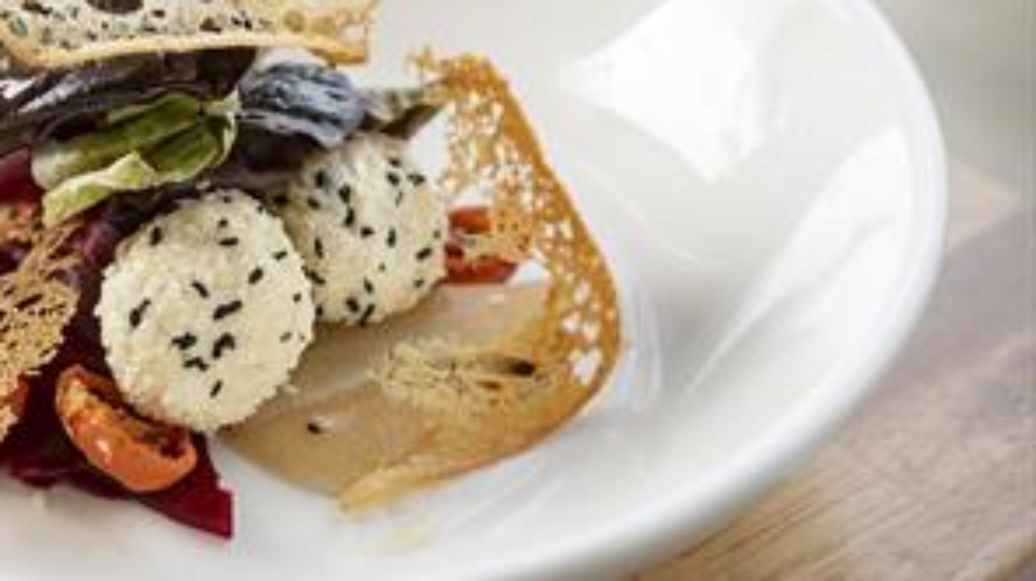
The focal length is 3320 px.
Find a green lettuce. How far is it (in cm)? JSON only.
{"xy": [134, 152], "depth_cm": 52.7}
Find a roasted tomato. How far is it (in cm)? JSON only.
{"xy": [120, 435], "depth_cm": 51.9}
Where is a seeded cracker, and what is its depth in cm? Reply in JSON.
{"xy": [526, 358], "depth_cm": 55.4}
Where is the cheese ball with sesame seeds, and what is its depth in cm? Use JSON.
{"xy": [204, 313], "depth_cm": 52.0}
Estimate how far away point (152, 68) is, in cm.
53.1
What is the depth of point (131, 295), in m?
0.522
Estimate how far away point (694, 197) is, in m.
0.587
